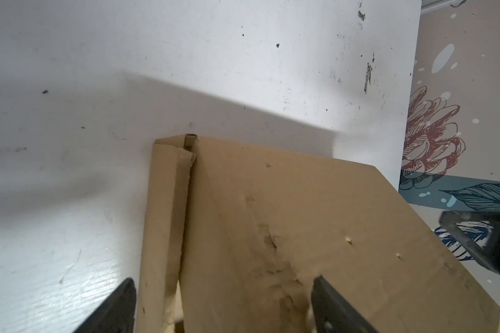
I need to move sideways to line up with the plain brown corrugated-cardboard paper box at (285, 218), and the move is 1.5 inches to the right.
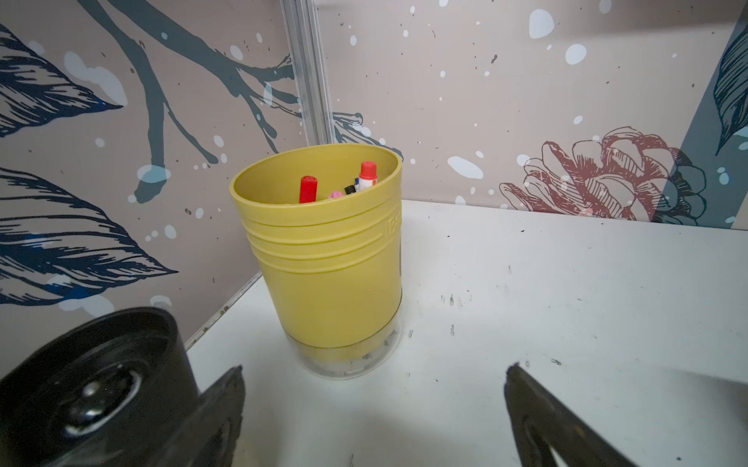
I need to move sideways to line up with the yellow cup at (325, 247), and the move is 1.0 inches to the left.
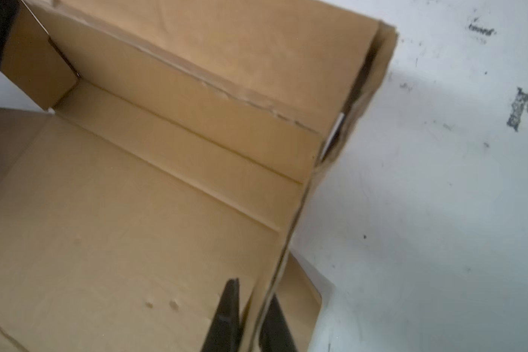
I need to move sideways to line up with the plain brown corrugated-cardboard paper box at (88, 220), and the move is 5.3 inches to the left.
